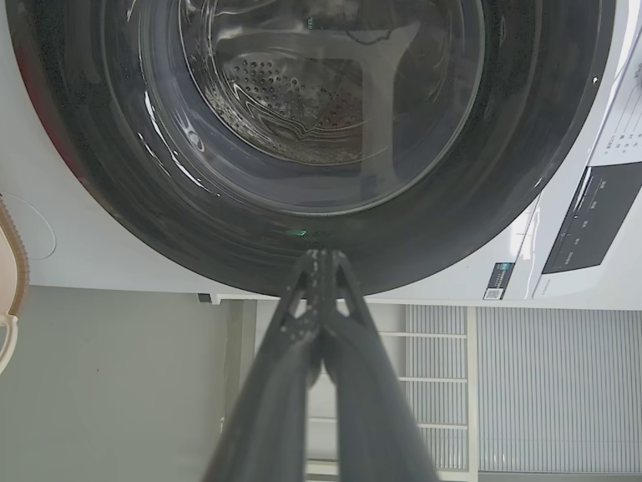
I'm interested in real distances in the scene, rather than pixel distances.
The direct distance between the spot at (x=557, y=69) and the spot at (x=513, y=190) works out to 12 cm.
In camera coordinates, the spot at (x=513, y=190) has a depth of 41 cm.
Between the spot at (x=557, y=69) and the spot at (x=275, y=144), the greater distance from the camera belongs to the spot at (x=275, y=144).
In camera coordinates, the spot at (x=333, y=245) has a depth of 46 cm.
